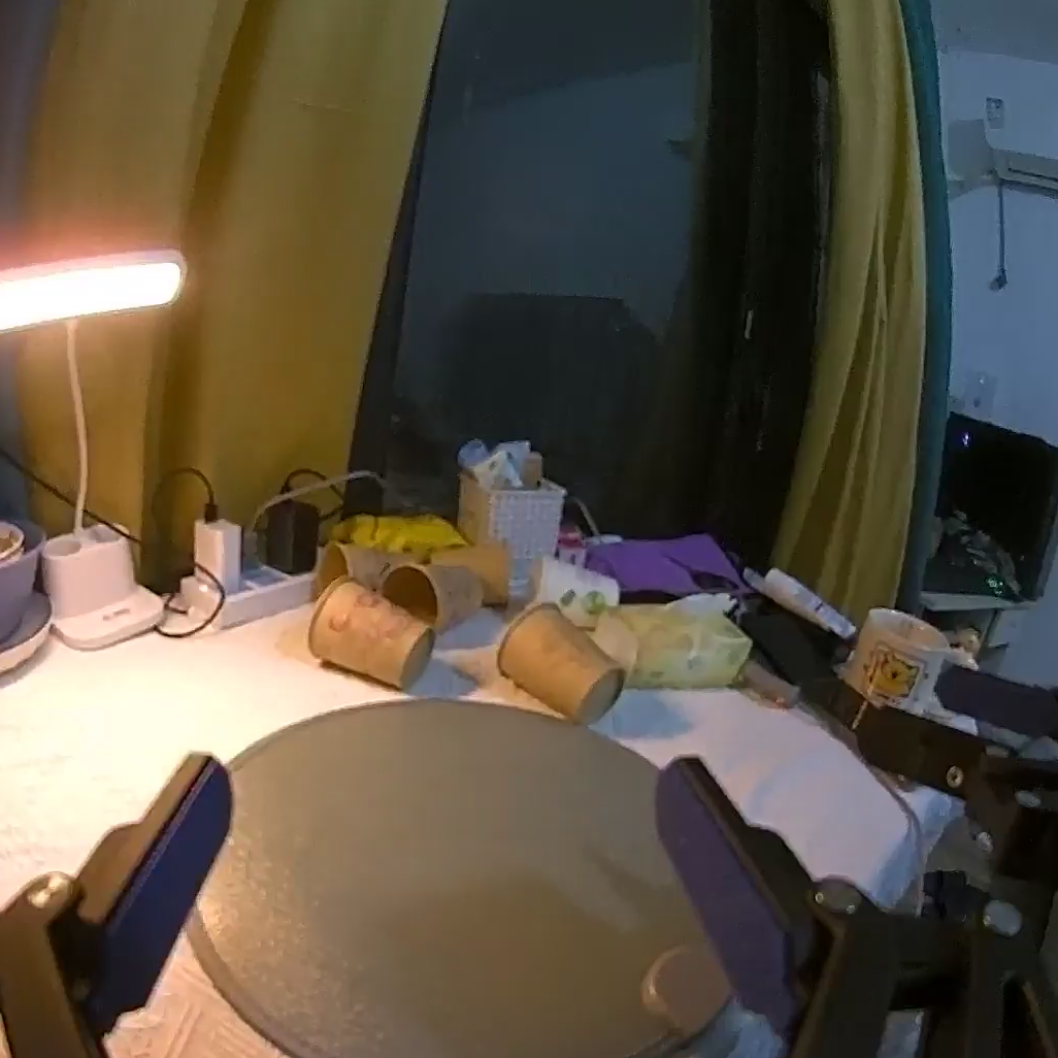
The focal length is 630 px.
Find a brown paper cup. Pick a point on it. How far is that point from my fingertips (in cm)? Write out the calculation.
Where the fingertips would meet: at (438, 764), depth ≈ 13.1 cm
Brown paper cup: at (548, 656), depth ≈ 46.6 cm
Forward = object depth - fingertip depth = 46.6 - 13.1 = 33.5 cm
Right of the fingertips ≈ 8.1 cm
Down from the fingertips ≈ 0.7 cm
Total distance = √(forward² + right² + down²) = √(33.5² + 8.1² + 0.7²) = 34.5 cm
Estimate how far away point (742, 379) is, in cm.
110.2
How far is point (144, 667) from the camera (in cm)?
46.7
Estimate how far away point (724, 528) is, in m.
1.201
